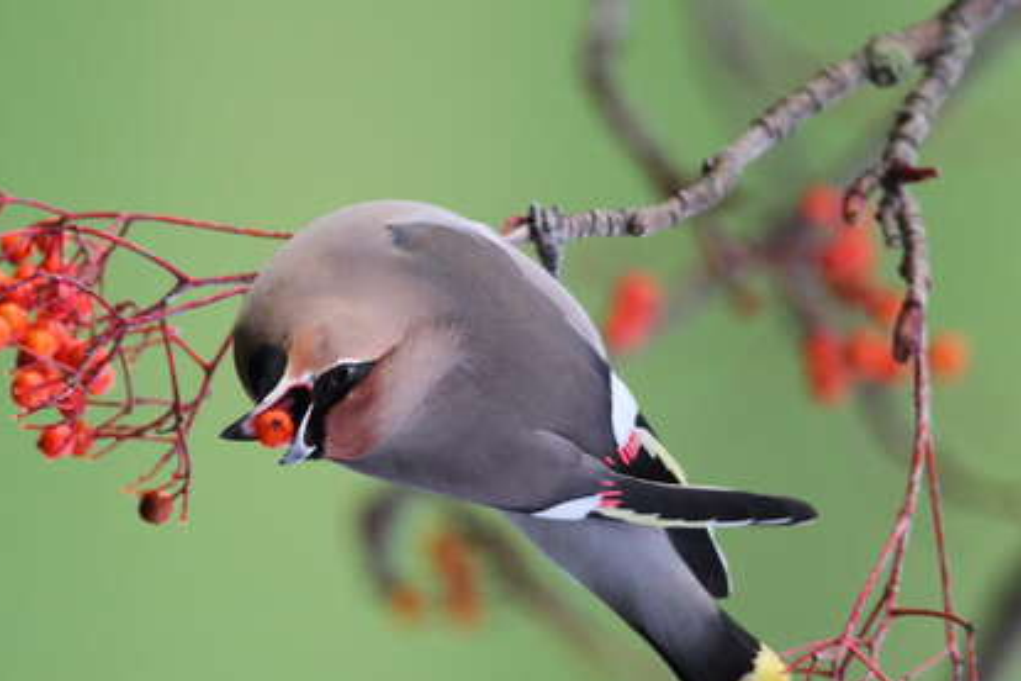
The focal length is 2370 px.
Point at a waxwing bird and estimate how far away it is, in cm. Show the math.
Location: (499, 420)
Edge pixels: (282, 247), (785, 672)
Apparent size = sqrt((785 - 282)^2 + (672 - 247)^2) = 659 px
Real size ≈ 15.2 cm
Depth = focal length * real size / apparent size = 2370 * 15.2 / 659 = 54.7 cm
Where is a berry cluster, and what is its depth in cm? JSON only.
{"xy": [92, 334], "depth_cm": 57.8}
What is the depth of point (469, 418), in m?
0.542
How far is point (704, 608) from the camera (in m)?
0.573
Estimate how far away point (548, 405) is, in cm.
55.1
